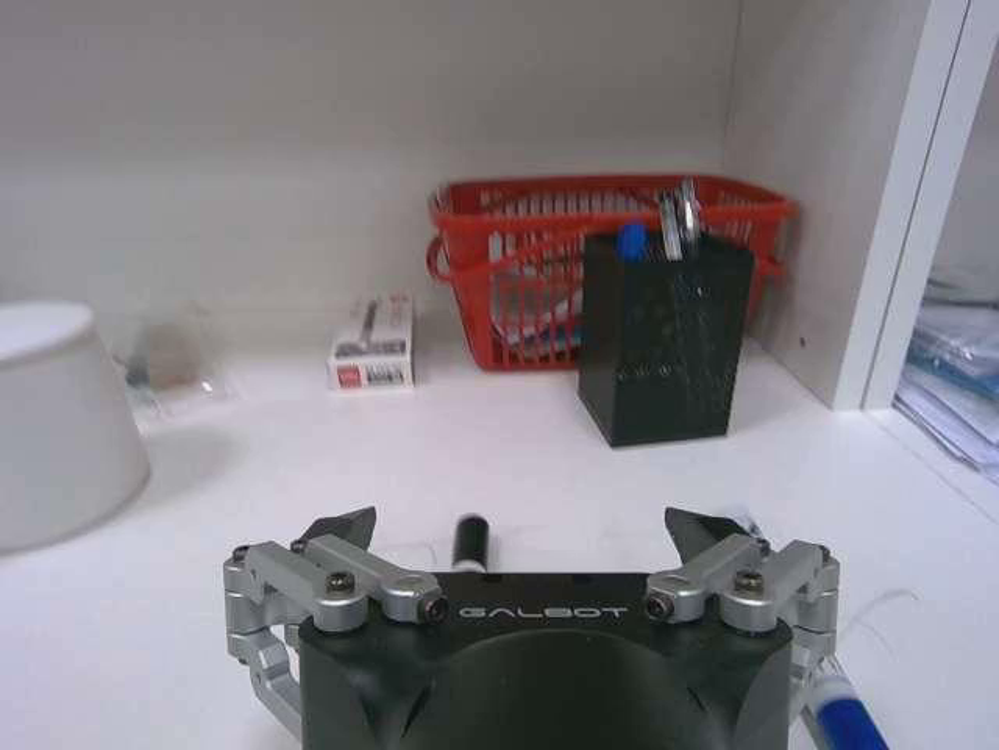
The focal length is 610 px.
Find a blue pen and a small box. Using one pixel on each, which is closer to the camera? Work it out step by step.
Blue pen: at (843, 724), depth ≈ 18.4 cm
Small box: at (376, 338), depth ≈ 45.5 cm
Comparison: 18.4 < 45.5
Closer: blue pen
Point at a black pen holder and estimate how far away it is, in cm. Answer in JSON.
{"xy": [667, 335], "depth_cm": 32.5}
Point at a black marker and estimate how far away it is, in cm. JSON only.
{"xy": [470, 541], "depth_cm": 26.1}
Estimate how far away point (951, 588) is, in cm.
25.1
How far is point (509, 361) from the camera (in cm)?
44.0
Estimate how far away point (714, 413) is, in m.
0.350
